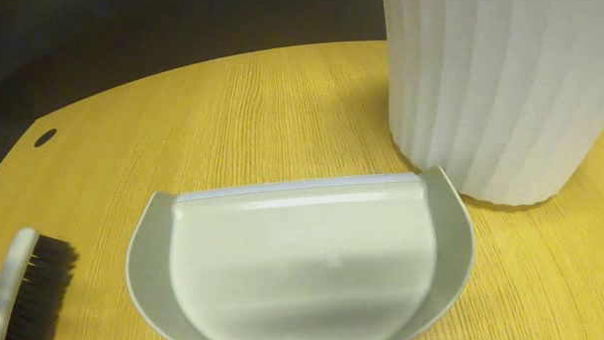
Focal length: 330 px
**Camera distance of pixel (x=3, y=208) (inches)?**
Somewhere near 11.4 inches.

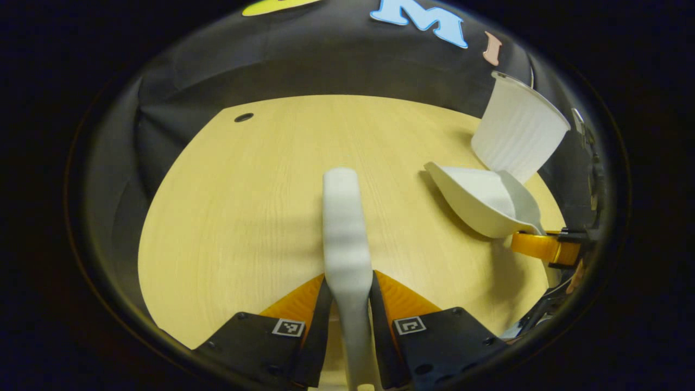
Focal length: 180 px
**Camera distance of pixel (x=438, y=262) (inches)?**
Somewhere near 6.5 inches.

